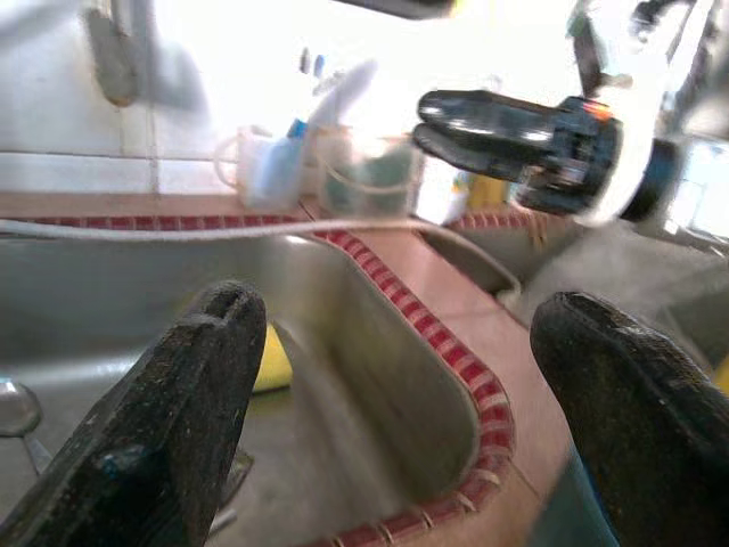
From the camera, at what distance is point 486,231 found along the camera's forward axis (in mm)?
587

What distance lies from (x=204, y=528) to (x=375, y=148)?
0.40 meters

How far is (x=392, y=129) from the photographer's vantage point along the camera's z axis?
563mm

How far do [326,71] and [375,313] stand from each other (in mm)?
228

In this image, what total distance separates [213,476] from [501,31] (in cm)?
62.3

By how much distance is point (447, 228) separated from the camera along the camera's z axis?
1.821 ft

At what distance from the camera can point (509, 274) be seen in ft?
2.05

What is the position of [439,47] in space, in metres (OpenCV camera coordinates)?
(0.079, -0.246, 0.494)

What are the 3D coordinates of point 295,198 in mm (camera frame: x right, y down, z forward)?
(-75, -78, 483)

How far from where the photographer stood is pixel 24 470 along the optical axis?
358 mm

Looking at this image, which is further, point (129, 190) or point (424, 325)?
point (129, 190)

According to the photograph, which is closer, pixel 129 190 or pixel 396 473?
pixel 396 473

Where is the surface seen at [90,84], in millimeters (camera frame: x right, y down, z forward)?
(-252, -172, 415)

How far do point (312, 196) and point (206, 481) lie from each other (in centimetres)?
43.7

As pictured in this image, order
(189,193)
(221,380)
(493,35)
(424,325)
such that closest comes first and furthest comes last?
(221,380), (424,325), (189,193), (493,35)

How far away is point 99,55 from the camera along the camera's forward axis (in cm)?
34.8

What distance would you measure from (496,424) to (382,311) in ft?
0.49

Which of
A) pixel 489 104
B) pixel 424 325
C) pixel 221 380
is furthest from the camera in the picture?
pixel 424 325

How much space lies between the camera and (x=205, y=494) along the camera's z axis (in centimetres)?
7.1

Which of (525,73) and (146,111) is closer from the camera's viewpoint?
(146,111)

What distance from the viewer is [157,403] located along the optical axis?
6.2 cm

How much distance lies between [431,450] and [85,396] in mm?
322

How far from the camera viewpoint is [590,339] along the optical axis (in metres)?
0.08
